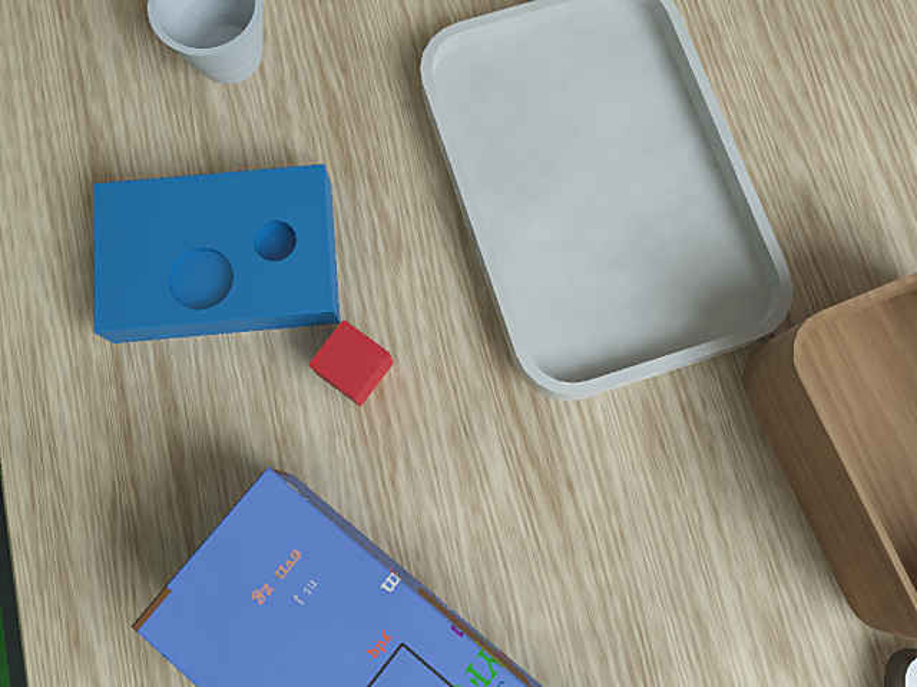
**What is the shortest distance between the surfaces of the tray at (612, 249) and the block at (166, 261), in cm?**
6.1 cm

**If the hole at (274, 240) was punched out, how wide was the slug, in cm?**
2.1 cm

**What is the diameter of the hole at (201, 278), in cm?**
3.1 cm

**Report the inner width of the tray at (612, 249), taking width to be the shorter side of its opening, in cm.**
13.0 cm

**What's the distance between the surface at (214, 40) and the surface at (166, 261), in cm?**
13.5 cm

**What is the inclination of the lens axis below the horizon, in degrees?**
78°

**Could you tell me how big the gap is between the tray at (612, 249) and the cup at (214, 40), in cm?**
8.2 cm

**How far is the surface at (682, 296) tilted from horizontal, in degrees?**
0°

